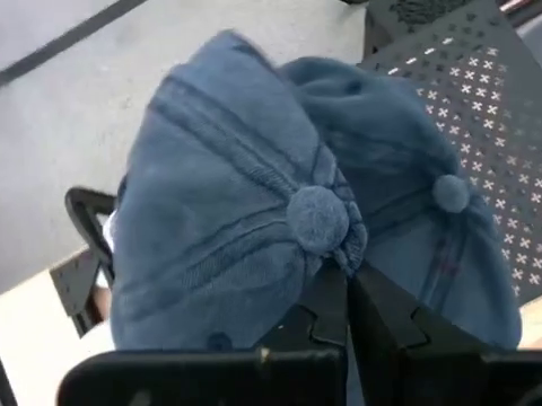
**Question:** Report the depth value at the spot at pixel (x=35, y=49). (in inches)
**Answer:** Close to 61.7 in.

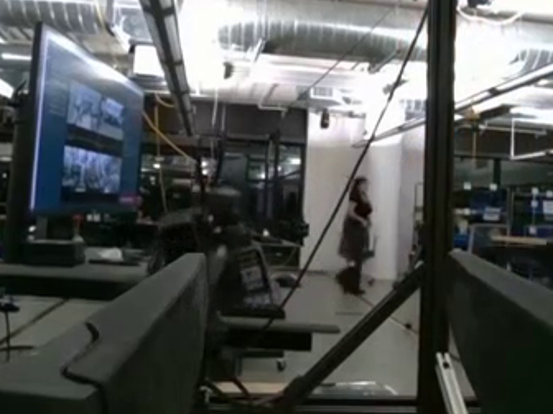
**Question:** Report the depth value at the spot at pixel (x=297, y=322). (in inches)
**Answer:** Close to 45.0 in.

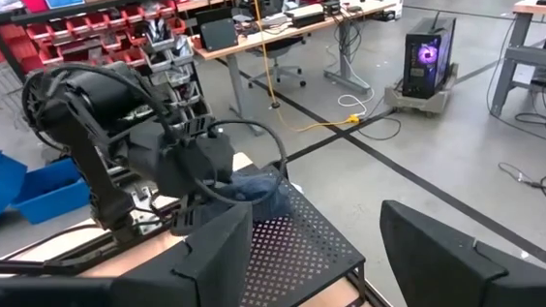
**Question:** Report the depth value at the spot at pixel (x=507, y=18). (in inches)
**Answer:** Close to 162.5 in.

